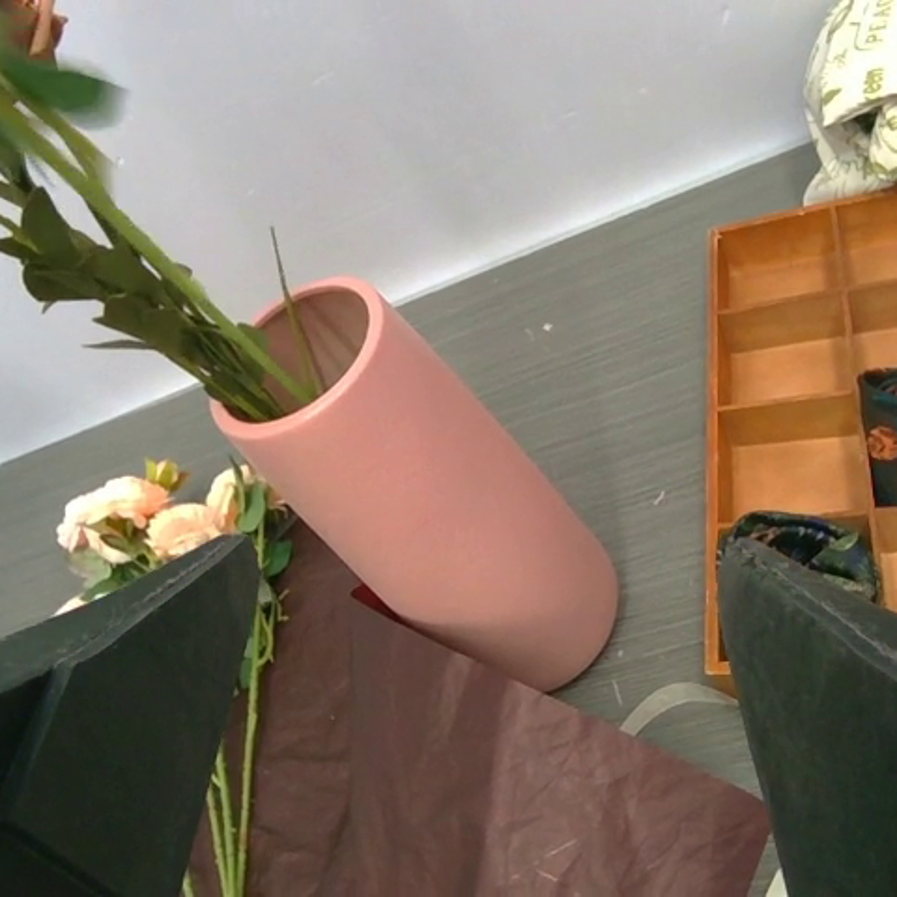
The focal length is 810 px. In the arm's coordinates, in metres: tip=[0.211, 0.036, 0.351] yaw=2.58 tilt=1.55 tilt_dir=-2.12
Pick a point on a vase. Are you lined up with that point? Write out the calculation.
Vase: pixel (393, 462)
Where the gripper would land if lowered vertically: (744, 842)
Error right in the image ≈ -0.095 m
Error up in the image ≈ 0.132 m
Image right, in the arm's axes = (cos(yaw), sin(yaw)) = (cos(2.58), sin(2.58)) = (-0.846, 0.533)
Image up, in the arm's axes = (-sin(yaw), cos(yaw)) = (-0.533, -0.846)
Move = error right * image right + error up * image up = -0.095 * (-0.846, 0.533) + 0.132 * (-0.533, -0.846) = (0.010, -0.162) m
Goal = tip + move = (0.211, 0.036) + (0.010, -0.162) = (0.221, -0.126) m
Length of the move = sqrt(0.010^2 + (-0.162)^2) = 0.162 m
Lined up (within 0.02 m)? 0.162 >= 0.02, so no
